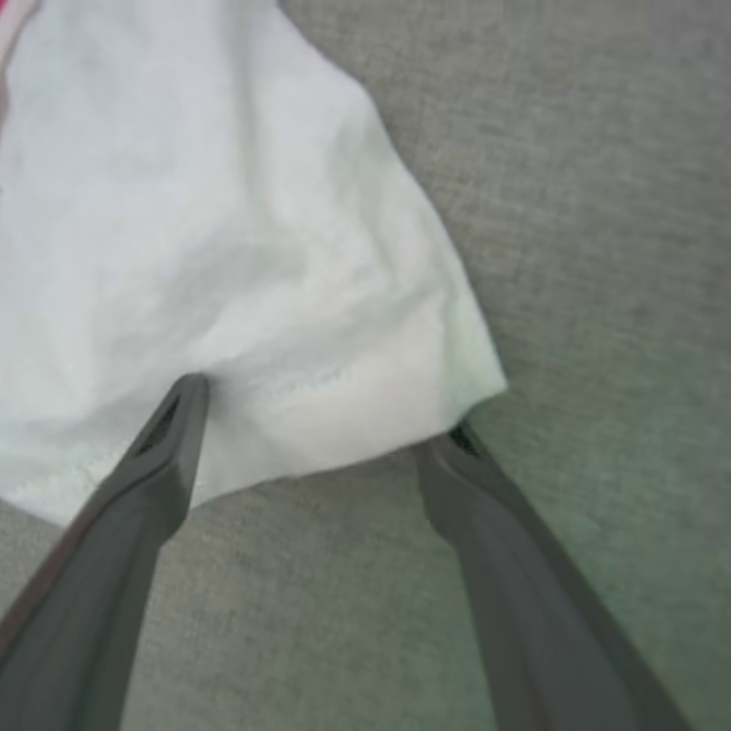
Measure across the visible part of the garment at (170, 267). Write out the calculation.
Physical size ≈ 11.3 cm
Endpoints: (17, 506), (311, 48)
Apparent size = √((311 − 17)² + (506 − 48)²) = 544 px
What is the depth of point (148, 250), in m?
0.091
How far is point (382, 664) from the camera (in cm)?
10.2
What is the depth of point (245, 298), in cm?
9.2
